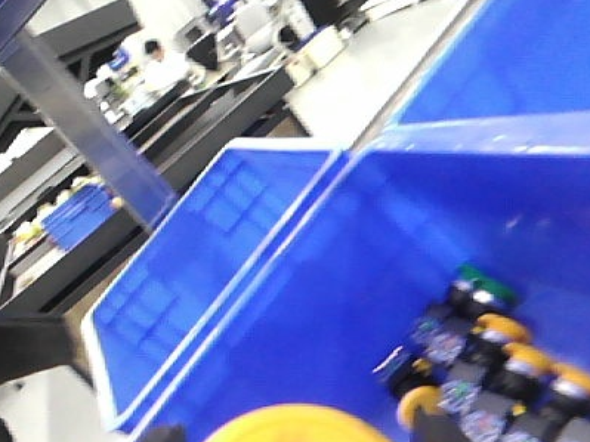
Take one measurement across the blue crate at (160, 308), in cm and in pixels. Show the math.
Physical span ≈ 32.8 cm
Edge pixels: (97, 388), (296, 140)
Span in pixels = √((296 − 97)² + (388 − 140)²) = 318 px
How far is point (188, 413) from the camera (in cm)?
56.7
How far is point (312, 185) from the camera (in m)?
0.62
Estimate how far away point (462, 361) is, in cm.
53.8
